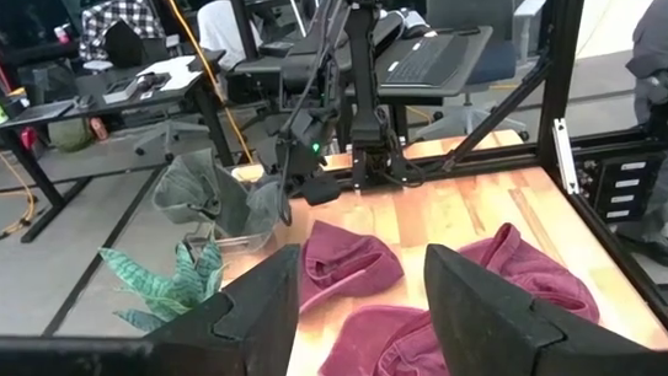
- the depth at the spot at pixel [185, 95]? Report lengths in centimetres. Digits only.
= 195
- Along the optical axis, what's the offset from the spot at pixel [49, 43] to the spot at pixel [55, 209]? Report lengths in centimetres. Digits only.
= -61
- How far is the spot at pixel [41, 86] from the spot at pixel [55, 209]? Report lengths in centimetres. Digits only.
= 91
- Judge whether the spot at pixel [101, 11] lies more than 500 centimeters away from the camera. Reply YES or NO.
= NO.
